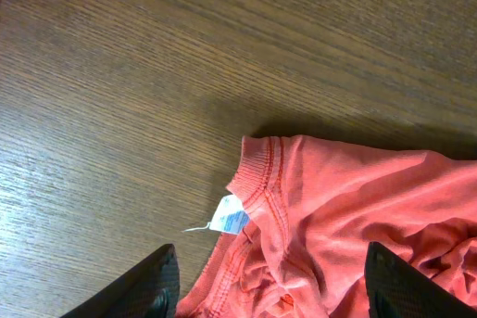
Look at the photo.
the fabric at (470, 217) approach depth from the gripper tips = 3.5 inches
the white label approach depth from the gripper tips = 3.5 inches
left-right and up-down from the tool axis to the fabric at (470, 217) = Right by 5.1 inches and down by 2.1 inches
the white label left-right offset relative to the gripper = Left by 1.1 inches
